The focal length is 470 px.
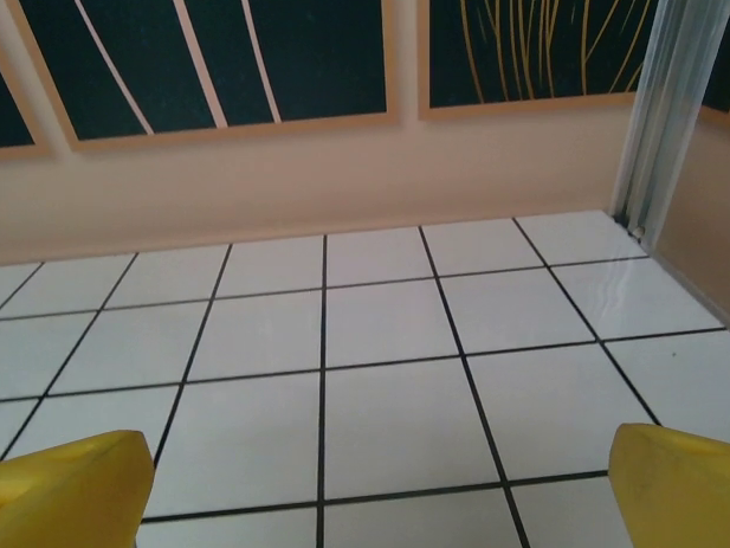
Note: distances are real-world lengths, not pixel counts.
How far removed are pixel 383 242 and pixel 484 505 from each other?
11.19 inches

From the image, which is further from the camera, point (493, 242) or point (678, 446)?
point (493, 242)

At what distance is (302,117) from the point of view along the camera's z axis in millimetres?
463

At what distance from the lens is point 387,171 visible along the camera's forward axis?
1.624 ft

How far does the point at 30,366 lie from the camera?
1.170 ft

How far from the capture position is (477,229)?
1.585 feet

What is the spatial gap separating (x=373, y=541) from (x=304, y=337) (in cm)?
16.5

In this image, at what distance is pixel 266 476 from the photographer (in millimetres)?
264

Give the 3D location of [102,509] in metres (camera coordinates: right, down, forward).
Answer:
(-0.045, 0.040, 0.078)

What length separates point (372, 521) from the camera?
9.35 inches

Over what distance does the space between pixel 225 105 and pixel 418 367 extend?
12.32 inches

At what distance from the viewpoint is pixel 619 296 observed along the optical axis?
0.375 meters

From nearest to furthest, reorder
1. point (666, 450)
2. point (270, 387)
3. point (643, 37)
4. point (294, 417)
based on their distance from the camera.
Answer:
point (666, 450)
point (294, 417)
point (270, 387)
point (643, 37)

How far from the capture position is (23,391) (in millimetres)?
335

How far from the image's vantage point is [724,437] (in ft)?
0.862

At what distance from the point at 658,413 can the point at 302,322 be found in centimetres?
25.3

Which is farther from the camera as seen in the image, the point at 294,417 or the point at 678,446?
the point at 294,417

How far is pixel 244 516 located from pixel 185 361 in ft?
0.461

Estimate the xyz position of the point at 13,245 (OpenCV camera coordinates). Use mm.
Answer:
(-386, -31, 511)

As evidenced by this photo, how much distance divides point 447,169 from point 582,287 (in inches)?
7.40

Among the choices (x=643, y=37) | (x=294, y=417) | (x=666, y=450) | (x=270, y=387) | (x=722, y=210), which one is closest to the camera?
(x=666, y=450)

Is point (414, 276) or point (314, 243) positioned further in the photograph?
point (314, 243)

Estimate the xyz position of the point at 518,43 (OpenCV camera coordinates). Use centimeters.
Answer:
(14.4, -21.7, 43.8)
